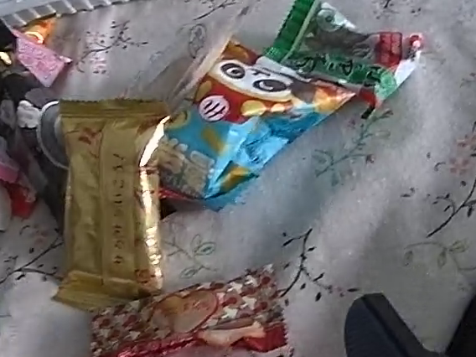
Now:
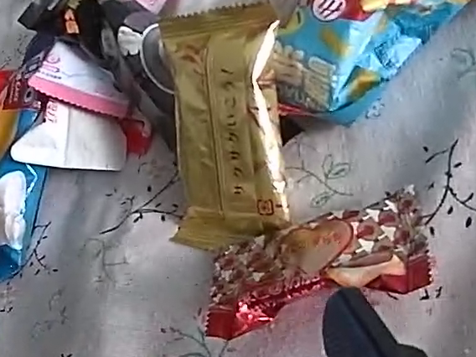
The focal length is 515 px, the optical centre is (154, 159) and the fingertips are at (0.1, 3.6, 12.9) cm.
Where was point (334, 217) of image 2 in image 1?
[202, 288]
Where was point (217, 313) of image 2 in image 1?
out of view
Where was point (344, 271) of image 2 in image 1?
[212, 332]
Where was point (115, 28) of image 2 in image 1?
[15, 101]
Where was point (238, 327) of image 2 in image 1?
out of view
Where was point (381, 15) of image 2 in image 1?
[257, 119]
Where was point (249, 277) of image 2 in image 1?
[126, 335]
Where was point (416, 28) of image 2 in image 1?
[285, 131]
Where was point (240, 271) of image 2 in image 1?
[116, 329]
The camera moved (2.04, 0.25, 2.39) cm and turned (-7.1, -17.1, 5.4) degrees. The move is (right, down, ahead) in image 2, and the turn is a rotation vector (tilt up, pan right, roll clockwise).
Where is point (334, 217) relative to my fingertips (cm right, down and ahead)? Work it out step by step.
Same point in image 1: (202, 288)
Lens distortion: too large to triangulate
Estimated depth ≈ 16.3 cm
Right of the camera ≈ 6.0 cm
Down from the camera ≈ 1.9 cm
Offset = (right, down, depth) - fingertips = (6.0, 1.9, 16.3) - (0.1, 3.6, 12.9) = (5.9, -1.7, 3.4) cm
Would the fingertips close on that exact spot? no
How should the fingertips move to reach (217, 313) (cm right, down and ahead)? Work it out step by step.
Same point in image 1: out of view, so can't triangulate
Estimated depth ≈ 16.4 cm
Right of the camera ≈ 2.1 cm
Down from the camera ≈ 5.1 cm
Offset = (right, down, depth) - fingertips = (2.1, 5.1, 16.4) - (0.1, 3.6, 12.9) = (2.0, 1.5, 3.5) cm
Would the fingertips close on that exact spot? no
